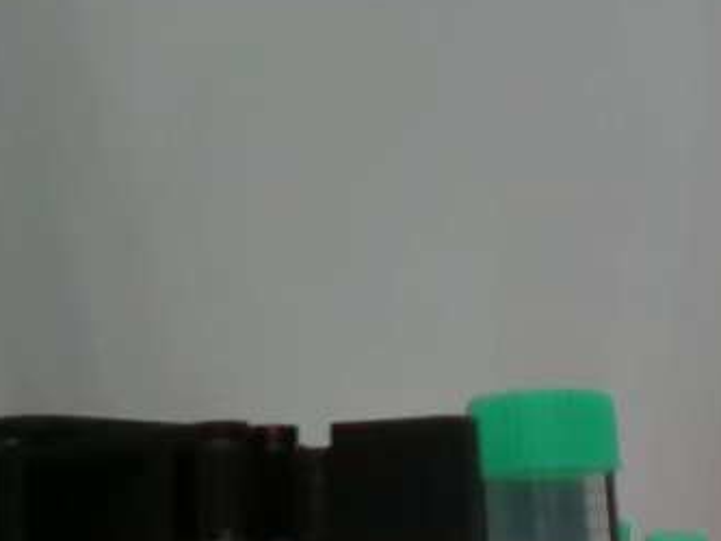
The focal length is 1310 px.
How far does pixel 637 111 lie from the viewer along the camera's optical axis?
64.3 centimetres

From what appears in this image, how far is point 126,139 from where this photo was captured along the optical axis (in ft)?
3.265

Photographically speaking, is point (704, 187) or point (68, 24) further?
point (68, 24)

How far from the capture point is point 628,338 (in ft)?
2.126

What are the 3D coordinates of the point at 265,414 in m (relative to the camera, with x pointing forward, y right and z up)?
(0.871, -0.063, -0.096)

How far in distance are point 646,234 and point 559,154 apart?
0.220ft

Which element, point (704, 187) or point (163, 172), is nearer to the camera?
point (704, 187)

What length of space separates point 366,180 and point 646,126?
200 mm

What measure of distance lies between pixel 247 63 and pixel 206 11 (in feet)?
0.212

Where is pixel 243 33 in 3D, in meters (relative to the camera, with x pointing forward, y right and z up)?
(0.883, -0.079, 0.160)

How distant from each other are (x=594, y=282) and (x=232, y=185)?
31.3cm

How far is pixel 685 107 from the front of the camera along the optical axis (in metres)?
0.623

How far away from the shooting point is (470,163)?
726mm

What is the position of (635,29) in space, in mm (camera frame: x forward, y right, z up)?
(645, 130, 115)

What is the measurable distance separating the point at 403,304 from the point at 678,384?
0.623 feet

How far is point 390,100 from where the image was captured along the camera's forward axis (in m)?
0.775

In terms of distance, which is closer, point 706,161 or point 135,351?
point 706,161

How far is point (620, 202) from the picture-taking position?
650 mm

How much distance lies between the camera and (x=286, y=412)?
853mm

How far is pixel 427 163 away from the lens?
2.465 feet

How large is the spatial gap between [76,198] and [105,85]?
0.321 feet
